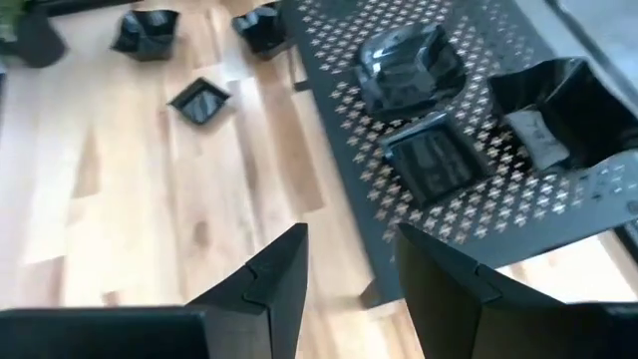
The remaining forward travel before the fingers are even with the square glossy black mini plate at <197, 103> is 36 cm.
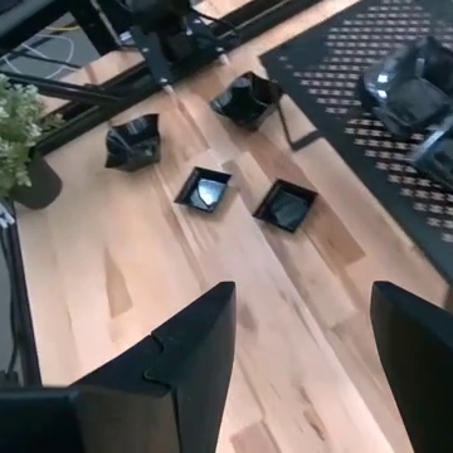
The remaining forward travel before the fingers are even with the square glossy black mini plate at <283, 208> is 39 cm.
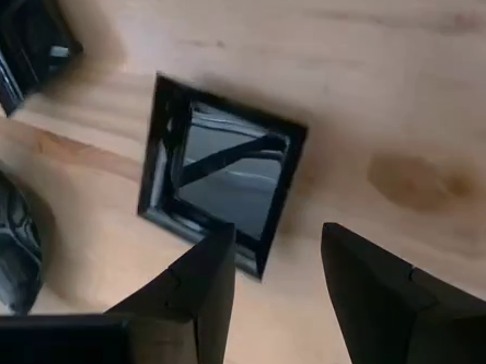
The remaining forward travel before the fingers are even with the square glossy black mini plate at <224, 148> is 4 cm.
